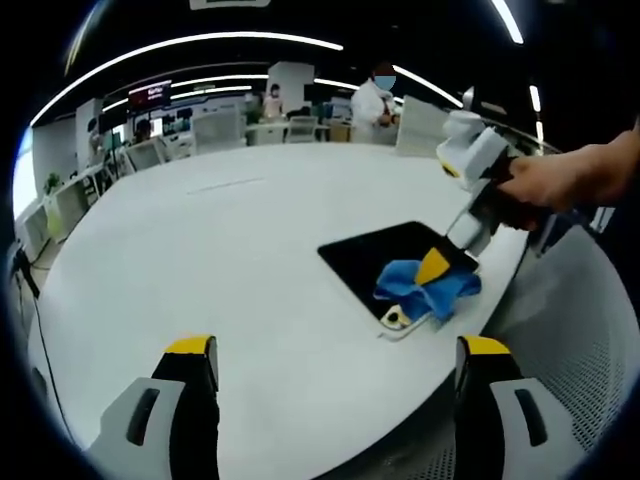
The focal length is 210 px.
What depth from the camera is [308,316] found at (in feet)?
0.68

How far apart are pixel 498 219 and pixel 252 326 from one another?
0.26 meters

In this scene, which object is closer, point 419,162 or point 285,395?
point 285,395

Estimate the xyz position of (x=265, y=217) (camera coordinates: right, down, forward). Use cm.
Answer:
(-11.8, -4.8, 37.0)

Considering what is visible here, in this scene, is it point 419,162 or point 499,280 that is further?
point 419,162

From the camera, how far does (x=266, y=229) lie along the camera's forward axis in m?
0.34

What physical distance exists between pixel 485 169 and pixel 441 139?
142.9 centimetres

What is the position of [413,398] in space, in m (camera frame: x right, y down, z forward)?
(0.071, 0.132, 0.136)

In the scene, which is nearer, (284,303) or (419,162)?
(284,303)

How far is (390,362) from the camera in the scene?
168 millimetres

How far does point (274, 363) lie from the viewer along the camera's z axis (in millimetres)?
159

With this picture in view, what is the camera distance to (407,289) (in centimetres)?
22.4

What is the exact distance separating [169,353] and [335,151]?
106.5 centimetres

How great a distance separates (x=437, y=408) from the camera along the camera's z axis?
0.409 feet

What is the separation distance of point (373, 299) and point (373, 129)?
1.63 m

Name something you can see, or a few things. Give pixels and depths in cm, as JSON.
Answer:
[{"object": "table", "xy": [220, 251], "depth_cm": 27.8}]

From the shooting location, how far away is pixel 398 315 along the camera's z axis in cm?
21.0

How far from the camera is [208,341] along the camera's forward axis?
88 mm
